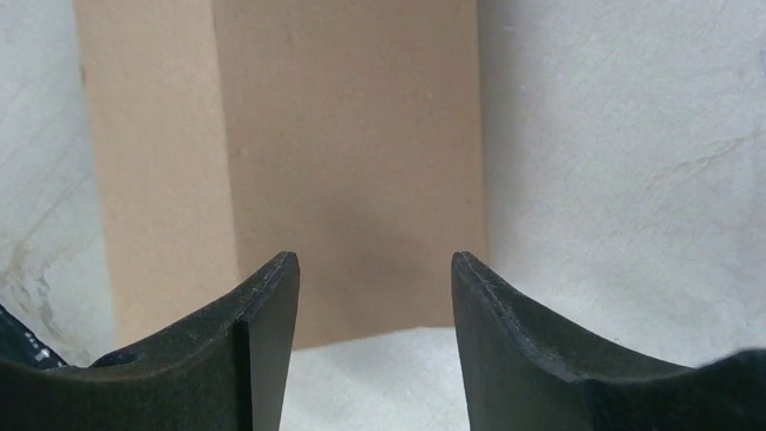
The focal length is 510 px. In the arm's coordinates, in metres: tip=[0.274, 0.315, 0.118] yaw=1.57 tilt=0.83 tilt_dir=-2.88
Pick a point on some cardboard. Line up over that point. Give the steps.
Cardboard: at (276, 30)
Going straight down, the gripper lands at: (408, 237)
Error right in the image ≈ -0.039 m
Error up in the image ≈ 0.072 m
Image right, in the arm's axes = (cos(yaw), sin(yaw)) = (cos(1.57), sin(1.57)) = (0.001, 1.000)
Image up, in the arm's axes = (-sin(yaw), cos(yaw)) = (-1.000, 0.001)
Move = error right × image right + error up × image up = -0.039 × (0.001, 1.000) + 0.072 × (-1.000, 0.001) = (-0.072, -0.039) m
Target = tip + move = (0.274, 0.315) + (-0.072, -0.039) = (0.202, 0.276) m
Distance to move = √((-0.072)² + (-0.039)²) = 0.082 m
Lined up already (within 0.02 m)? 0.082 ≥ 0.02, so no
